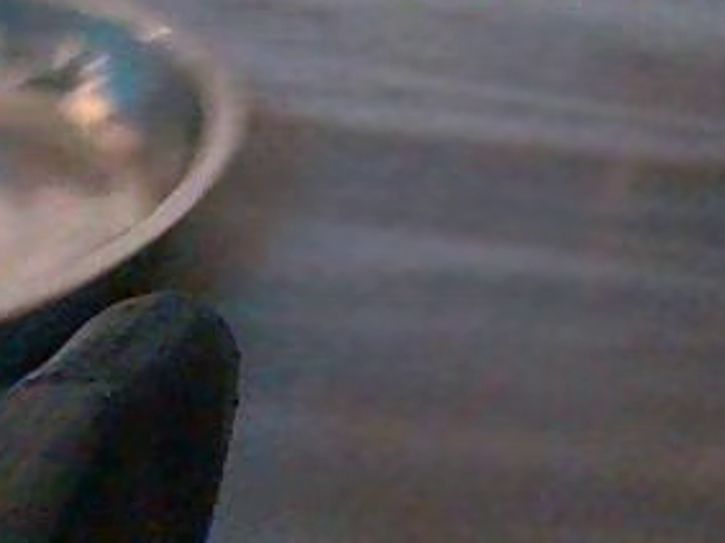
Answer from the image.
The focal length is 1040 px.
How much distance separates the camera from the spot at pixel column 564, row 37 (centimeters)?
29.4
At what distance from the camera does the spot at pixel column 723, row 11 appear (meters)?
0.313
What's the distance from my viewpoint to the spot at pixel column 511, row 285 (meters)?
0.196
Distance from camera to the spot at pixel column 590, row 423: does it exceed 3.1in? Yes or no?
yes
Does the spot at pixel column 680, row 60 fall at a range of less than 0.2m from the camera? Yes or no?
no
